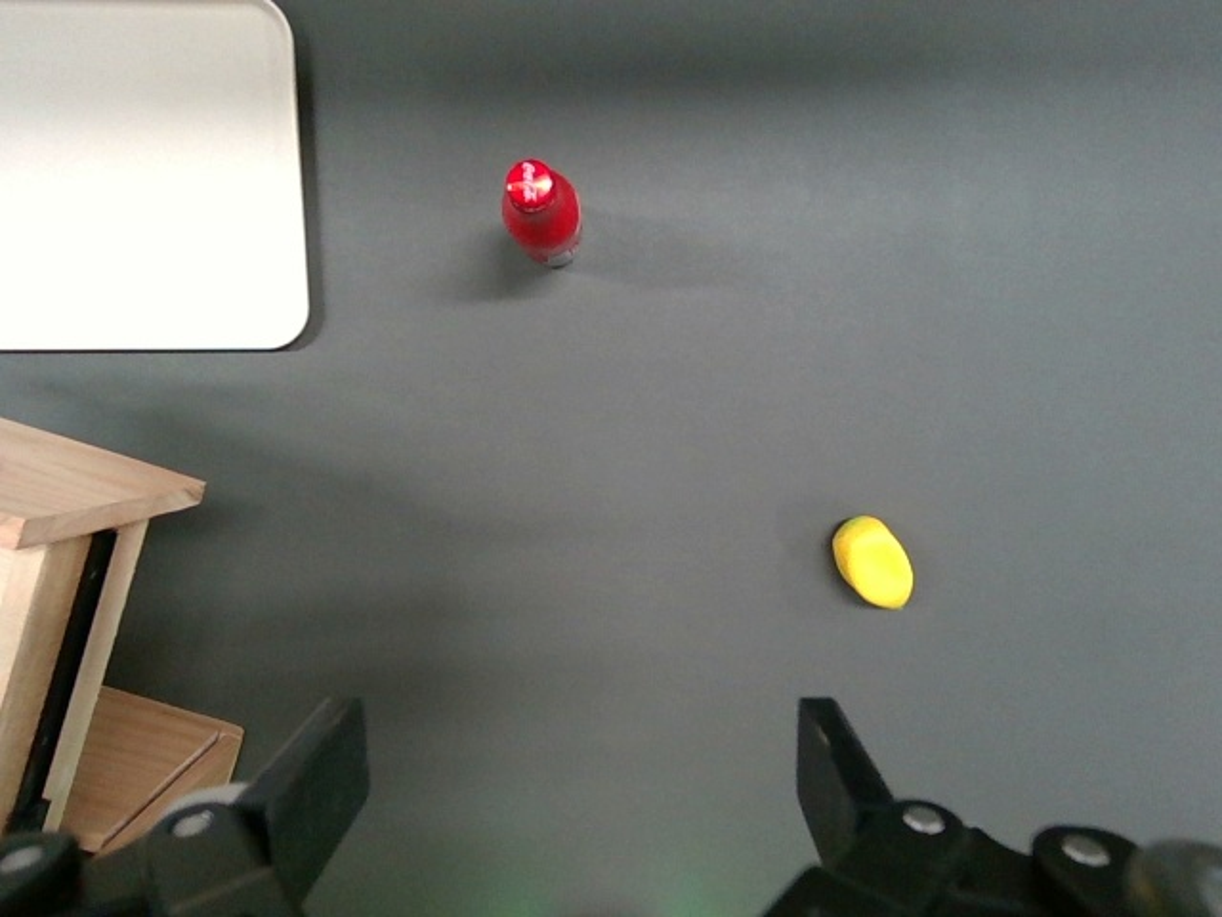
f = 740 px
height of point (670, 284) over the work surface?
0.0in

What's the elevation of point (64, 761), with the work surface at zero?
8.6in

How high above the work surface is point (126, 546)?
8.1in

